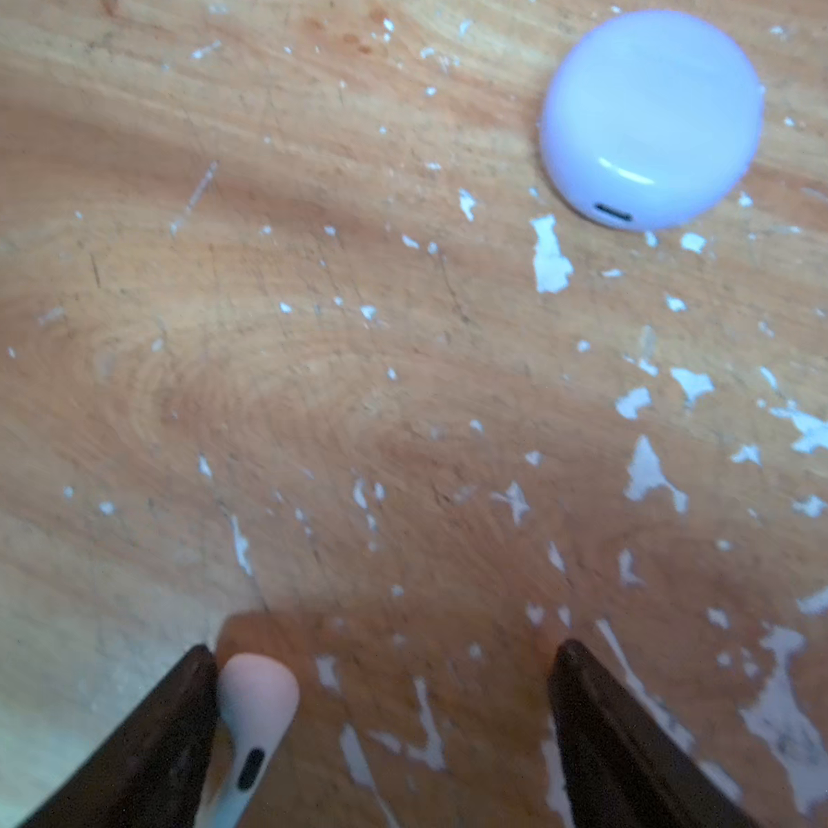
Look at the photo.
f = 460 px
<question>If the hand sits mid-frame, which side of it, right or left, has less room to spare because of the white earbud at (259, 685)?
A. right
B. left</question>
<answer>B.</answer>
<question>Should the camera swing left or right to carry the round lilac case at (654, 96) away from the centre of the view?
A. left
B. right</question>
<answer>A.</answer>
